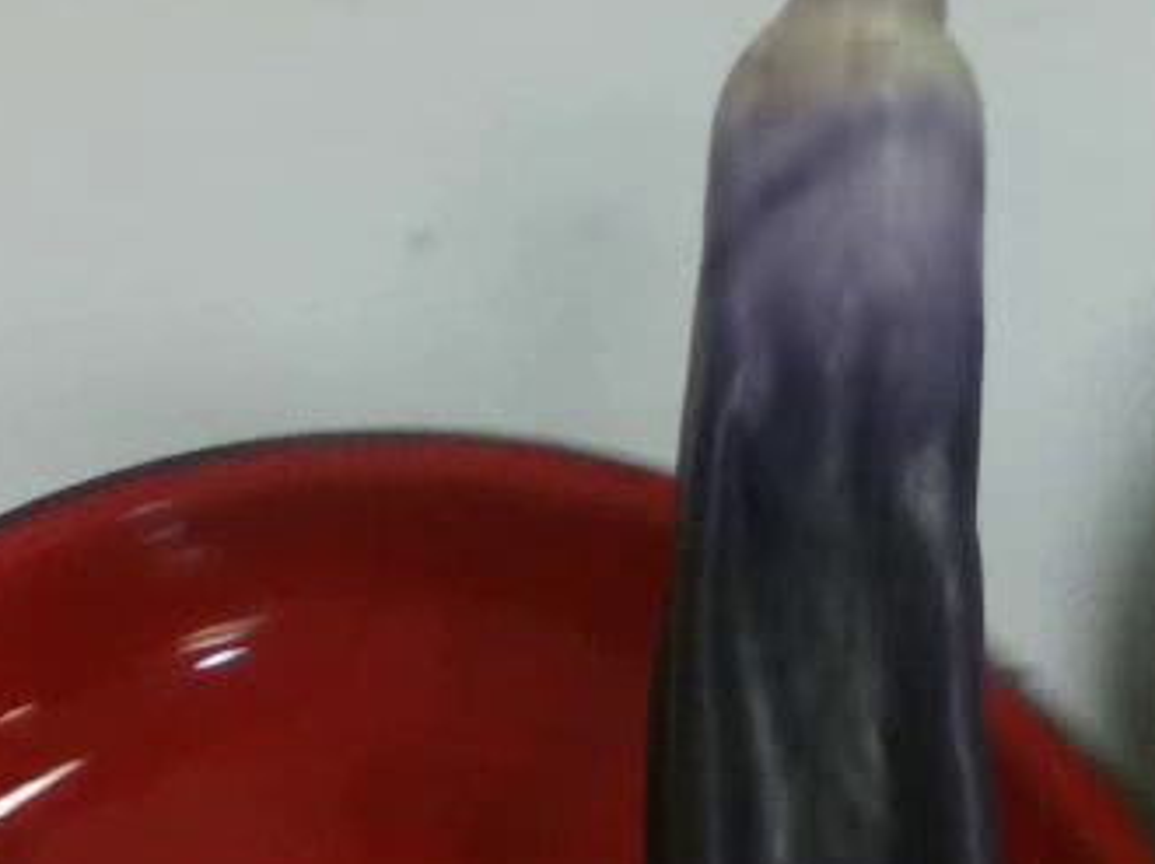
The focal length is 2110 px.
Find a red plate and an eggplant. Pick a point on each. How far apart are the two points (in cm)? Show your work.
Red plate: pixel (306, 760), depth ≈ 32.4 cm
Eggplant: pixel (831, 725), depth ≈ 16.2 cm
Gap in the image plane ≈ 5.4 cm
Depth gap = 32.4 − 16.2 = 16.2 cm
Total distance = √(gap in the image plane² + depth gap²) = √(5.4² + 16.2²) = 17.1 cm
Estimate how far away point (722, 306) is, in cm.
17.4
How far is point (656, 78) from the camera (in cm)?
37.1
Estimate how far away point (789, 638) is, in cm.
16.4
